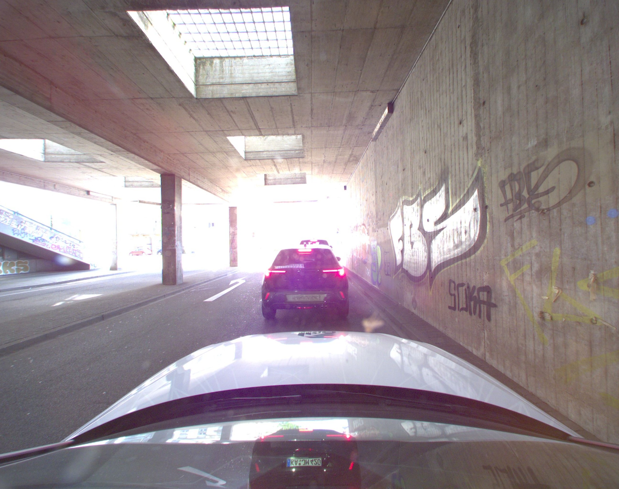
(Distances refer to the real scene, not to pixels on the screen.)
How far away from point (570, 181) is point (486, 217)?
0.91 meters

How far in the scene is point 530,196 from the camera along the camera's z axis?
219 centimetres

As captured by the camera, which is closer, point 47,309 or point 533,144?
point 533,144

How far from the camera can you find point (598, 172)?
167 cm

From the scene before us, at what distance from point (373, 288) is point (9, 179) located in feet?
52.5

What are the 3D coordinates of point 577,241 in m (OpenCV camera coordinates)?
(2.05, -0.01, 1.80)

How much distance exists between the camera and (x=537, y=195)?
2085 mm

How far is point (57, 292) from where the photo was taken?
27.2 feet

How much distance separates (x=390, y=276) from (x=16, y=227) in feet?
59.4

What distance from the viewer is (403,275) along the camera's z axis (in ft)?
17.1

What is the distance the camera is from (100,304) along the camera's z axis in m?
5.70

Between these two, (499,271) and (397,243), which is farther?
(397,243)

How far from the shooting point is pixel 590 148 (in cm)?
172

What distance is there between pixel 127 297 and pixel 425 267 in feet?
25.0

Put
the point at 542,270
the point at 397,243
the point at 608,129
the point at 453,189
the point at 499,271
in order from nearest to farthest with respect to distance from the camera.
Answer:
the point at 608,129
the point at 542,270
the point at 499,271
the point at 453,189
the point at 397,243

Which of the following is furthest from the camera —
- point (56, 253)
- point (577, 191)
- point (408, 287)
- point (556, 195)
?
point (56, 253)

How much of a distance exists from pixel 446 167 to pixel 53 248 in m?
19.7

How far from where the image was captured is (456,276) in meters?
3.32

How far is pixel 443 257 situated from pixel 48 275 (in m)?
19.0

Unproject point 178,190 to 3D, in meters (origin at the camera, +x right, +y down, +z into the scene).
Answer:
(-5.14, -1.98, 8.77)

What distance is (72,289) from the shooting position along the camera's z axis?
8.94m

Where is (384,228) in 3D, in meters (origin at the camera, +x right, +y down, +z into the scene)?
(2.01, -0.42, 6.55)
